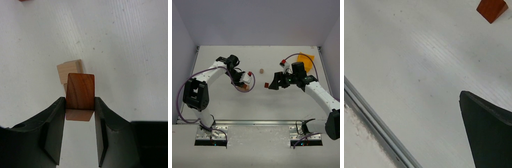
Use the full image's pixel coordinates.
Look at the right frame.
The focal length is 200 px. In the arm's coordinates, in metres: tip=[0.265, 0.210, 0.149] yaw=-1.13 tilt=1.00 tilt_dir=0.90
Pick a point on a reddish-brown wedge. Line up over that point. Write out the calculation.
Reddish-brown wedge: at (491, 5)
Where the gripper would land: (466, 78)
Offset right in the image ≈ 0.036 m
Offset up in the image ≈ 0.093 m
Image right, in the arm's axes = (cos(yaw), sin(yaw)) = (cos(-1.13), sin(-1.13)) = (0.427, -0.904)
Image up, in the arm's axes = (-sin(yaw), cos(yaw)) = (0.904, 0.427)
Move = offset right × image right + offset up × image up = 0.036 × (0.427, -0.904) + 0.093 × (0.904, 0.427) = (0.099, 0.007) m
New position = tip + move = (0.265, 0.210) + (0.099, 0.007) = (0.364, 0.217) m
Length of the move = √(0.099² + 0.007²) = 0.099 m
Lined up to begin with (within 0.02 m)? 0.099 ≥ 0.02, so no
